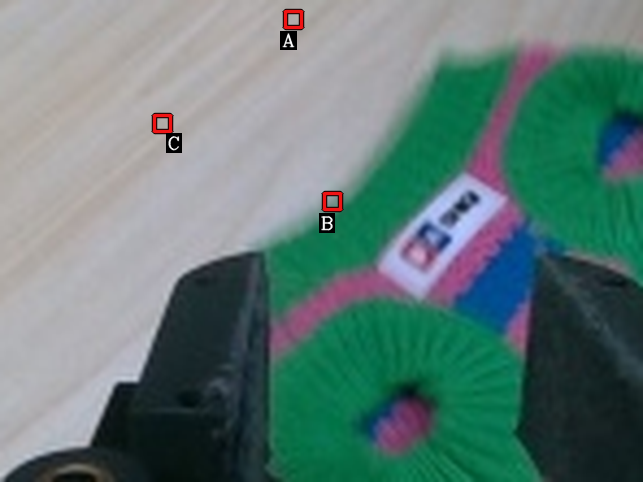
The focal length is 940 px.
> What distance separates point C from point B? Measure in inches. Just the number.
2.2
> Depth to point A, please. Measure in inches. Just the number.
11.6
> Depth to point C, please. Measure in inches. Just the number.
10.7
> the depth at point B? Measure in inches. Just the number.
10.0
